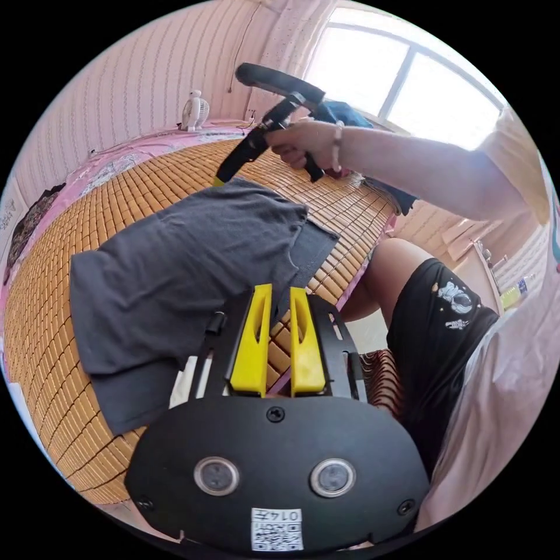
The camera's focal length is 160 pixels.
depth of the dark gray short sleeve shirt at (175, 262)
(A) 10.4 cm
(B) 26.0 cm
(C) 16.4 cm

(B)

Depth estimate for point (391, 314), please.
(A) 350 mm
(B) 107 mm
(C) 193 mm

(A)

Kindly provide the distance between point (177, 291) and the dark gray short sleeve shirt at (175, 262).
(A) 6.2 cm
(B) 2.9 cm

(A)

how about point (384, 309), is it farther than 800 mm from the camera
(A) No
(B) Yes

(A)

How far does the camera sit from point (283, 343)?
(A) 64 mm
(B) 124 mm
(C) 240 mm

(C)

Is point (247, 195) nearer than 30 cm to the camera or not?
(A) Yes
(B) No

(B)

